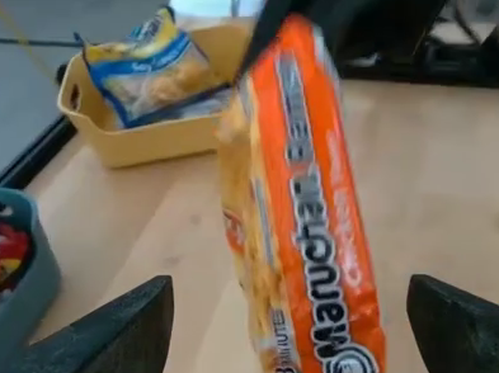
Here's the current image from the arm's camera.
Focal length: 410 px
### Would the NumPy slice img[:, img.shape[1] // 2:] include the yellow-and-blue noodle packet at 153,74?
no

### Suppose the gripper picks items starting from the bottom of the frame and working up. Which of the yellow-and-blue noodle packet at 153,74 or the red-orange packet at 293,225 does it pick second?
the yellow-and-blue noodle packet

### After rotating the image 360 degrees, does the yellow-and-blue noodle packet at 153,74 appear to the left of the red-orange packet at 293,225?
yes

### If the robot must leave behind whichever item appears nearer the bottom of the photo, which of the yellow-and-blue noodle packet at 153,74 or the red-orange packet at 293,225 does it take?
the yellow-and-blue noodle packet

